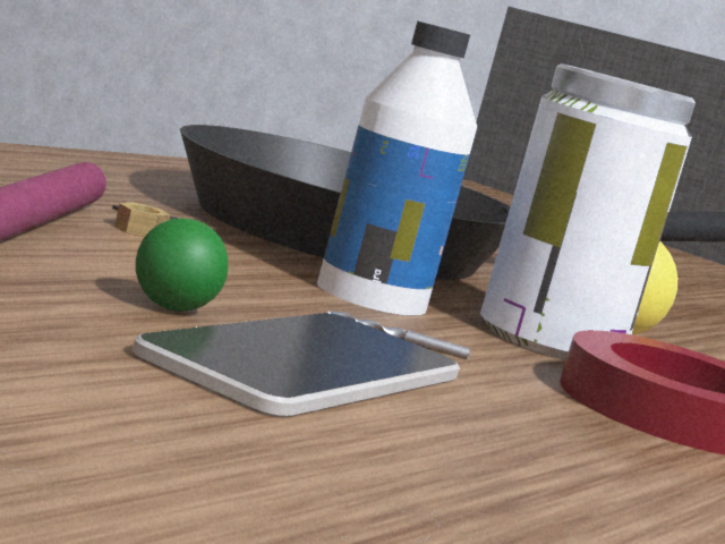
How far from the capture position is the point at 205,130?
1015mm

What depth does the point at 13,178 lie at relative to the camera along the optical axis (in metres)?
0.882

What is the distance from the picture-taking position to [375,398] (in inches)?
24.02

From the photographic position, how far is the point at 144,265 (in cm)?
64.9

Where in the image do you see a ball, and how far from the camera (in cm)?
(181, 264), 64.3 cm

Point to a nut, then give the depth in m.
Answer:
[138,218], 0.809 m

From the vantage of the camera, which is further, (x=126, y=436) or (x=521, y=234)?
(x=521, y=234)

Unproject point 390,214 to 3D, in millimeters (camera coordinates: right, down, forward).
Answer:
(15, -31, 774)

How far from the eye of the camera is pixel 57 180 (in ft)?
2.542

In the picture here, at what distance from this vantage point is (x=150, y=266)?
647 millimetres

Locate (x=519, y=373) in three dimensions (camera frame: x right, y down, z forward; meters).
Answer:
(0.078, 0.051, 0.725)

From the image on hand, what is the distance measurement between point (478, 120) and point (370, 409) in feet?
3.238

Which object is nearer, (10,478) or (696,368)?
(10,478)

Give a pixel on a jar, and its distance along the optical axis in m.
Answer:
(587,210), 0.764 m

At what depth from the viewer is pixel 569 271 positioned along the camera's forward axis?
0.770 m

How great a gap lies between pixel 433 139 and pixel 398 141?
19 mm

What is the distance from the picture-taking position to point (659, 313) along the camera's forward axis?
0.867 meters

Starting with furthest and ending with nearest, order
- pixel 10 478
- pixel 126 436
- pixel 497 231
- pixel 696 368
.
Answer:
pixel 497 231 > pixel 696 368 > pixel 126 436 > pixel 10 478

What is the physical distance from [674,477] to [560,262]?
0.186 m

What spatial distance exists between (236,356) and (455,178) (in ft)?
0.785
